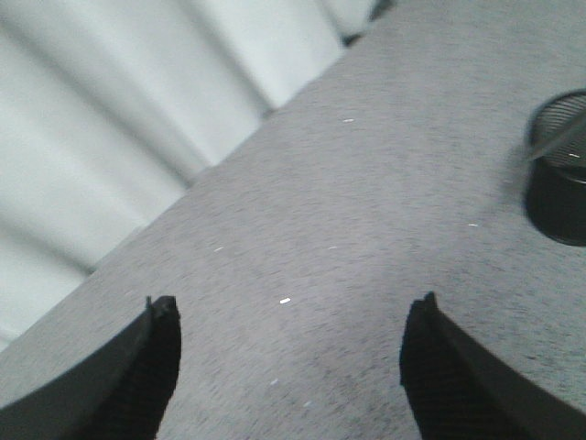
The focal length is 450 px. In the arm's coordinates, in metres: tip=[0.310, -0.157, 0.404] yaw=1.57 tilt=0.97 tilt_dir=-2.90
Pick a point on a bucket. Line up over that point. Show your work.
Bucket: at (560, 192)
Spot straight below the gripper: below the picture
Offset right in the picture ≈ 0.140 m
Offset up in the picture ≈ 0.157 m
Picture right, in the arm's axes = (cos(yaw), sin(yaw)) = (cos(1.57), sin(1.57)) = (0.001, 1.000)
Picture up, in the arm's axes = (-sin(yaw), cos(yaw)) = (-1.000, 0.001)
Move = offset right * picture right + offset up * picture up = 0.140 * (0.001, 1.000) + 0.157 * (-1.000, 0.001) = (-0.157, 0.140) m
Goal = tip + move = (0.310, -0.157) + (-0.157, 0.140) = (0.153, -0.017) m
Distance to move = sqrt((-0.157)^2 + 0.140^2) = 0.210 m
Lined up to begin with (within 0.02 m)? 0.210 >= 0.02, so no
